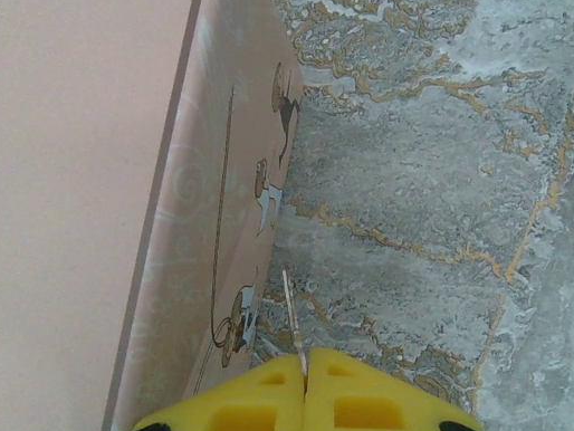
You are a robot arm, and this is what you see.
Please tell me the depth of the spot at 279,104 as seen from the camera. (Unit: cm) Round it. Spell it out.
Twelve centimetres.
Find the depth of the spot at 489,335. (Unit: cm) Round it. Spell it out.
Thirteen centimetres.
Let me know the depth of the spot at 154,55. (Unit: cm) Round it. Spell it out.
Seven centimetres.
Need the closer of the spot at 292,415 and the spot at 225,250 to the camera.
The spot at 292,415.
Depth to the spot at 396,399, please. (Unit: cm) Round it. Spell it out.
Seven centimetres.
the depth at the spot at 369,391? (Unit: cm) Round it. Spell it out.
Seven centimetres.
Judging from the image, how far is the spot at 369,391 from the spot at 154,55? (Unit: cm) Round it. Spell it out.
Six centimetres.
